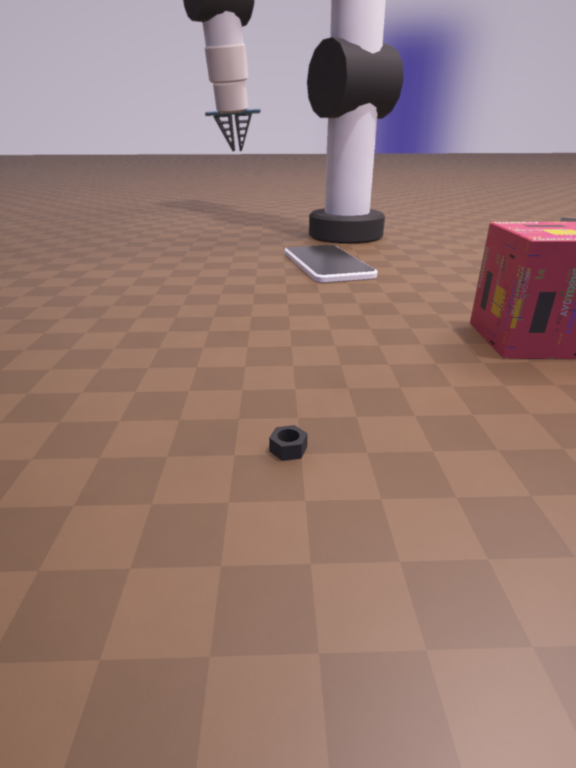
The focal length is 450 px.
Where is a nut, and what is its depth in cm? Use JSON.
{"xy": [288, 448], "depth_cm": 20.7}
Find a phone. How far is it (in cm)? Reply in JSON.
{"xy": [330, 264], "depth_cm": 50.2}
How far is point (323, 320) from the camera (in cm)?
37.1
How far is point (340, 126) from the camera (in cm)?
59.2
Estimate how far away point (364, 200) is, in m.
0.636
